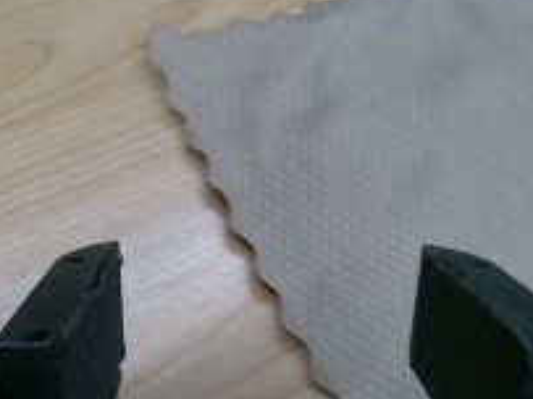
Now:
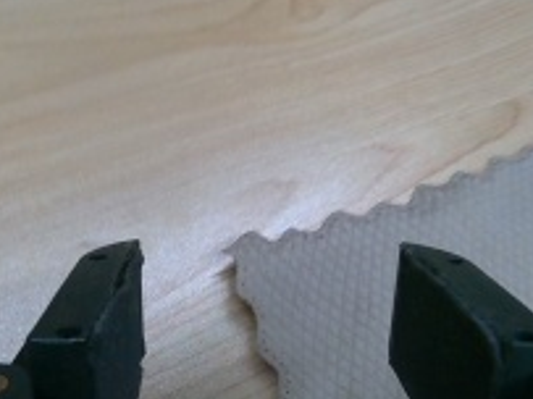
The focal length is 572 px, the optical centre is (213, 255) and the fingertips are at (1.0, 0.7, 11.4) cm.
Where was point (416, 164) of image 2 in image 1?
out of view
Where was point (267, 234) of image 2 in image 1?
[179, 30]
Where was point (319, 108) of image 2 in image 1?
out of view
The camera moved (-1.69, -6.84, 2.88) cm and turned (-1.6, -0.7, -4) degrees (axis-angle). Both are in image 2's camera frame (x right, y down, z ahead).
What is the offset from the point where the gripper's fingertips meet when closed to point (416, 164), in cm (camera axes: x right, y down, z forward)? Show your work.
Same point in image 1: out of view, so can't triangulate
Estimated depth ≈ 16.2 cm
Right of the camera = (x - centre x) * depth / focal length = (416 - 213) * 16.2 / 572 = 5.7 cm
Down from the camera = (y - centre y) * depth / focal length = (164 - 255) * 16.2 / 572 = -2.6 cm
Offset = (right, down, depth) - fingertips = (5.7, -2.6, 16.2) - (1.0, 0.7, 11.4) = (4.7, -3.3, 4.8) cm
Is that point where the fingertips would close? no
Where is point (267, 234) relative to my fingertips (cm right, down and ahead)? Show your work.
Same point in image 1: (179, 30)
Lens distortion: small
Without the rotation = (179, 30) rotated by (1.6, 0.7, 4) degrees = (202, 10)
Shift in y = 10 - 234 = -224 px
Pixels from centre = 10 - 255 = -245 px
Depth = (focal length * move down - pixels from centre * move ahead) / shift = (572 * (-6.84) - (-245) * 2.88) / (-224) = (-3912.48 - (-705.6)) / (-224) = -3206.88 / (-224) = 14.3 cm
Right of the camera = (x - centre x) * depth / focal length = (267 - 213) * 14.3 / 572 = 1.4 cm
Down from the camera = (y - centre y) * depth / focal length = (234 - 255) * 14.3 / 572 = -0.5 cm
Offset = (right, down, depth) - fingertips = (1.4, -0.5, 14.3) - (1.0, 0.7, 11.4) = (0.4, -1.2, 2.9) cm
Is that point where the fingertips would close? no
